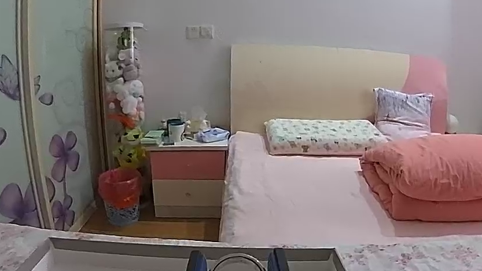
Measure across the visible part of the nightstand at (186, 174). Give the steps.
Actual span ~ 46.0 cm
Opposite edges: (186, 140), (187, 217)
Span in the image = sqrt((187 - 186)**2 + (217 - 140)**2) = 77 px
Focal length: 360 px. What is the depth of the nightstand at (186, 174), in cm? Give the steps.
Depth = focal length * actual span / span in the image = 360 * 46.0 / 77 = 215.1 cm
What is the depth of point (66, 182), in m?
1.814
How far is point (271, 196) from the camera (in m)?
1.361
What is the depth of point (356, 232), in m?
1.094
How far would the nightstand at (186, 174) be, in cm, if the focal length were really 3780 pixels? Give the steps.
Depth = focal length * actual span / span in the image = 3780 * 46.0 / 77 = 2258.2 cm
